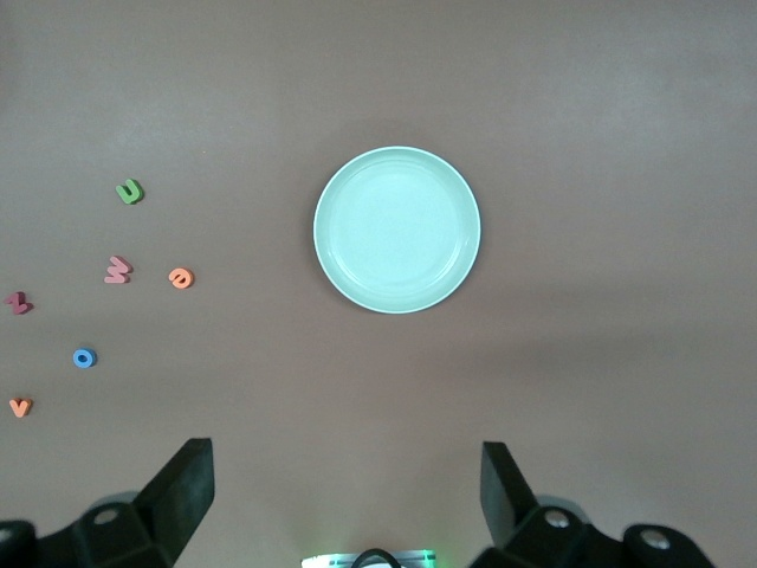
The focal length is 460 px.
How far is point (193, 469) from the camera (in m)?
0.134
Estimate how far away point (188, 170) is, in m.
0.547
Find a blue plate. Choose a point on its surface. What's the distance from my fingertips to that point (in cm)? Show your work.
Where the fingertips would meet: pixel (351, 452), depth ≈ 16.4 cm
Blue plate: pixel (398, 221), depth ≈ 55.8 cm
Forward = object depth - fingertip depth = 55.8 - 16.4 = 39.4 cm
Right of the fingertips ≈ 3.1 cm
Down from the fingertips ≈ -13.7 cm
Distance = √(forward² + right² + down²) = √(39.4² + 3.1² + (-13.7)²) = 41.8 cm
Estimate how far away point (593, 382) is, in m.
0.612
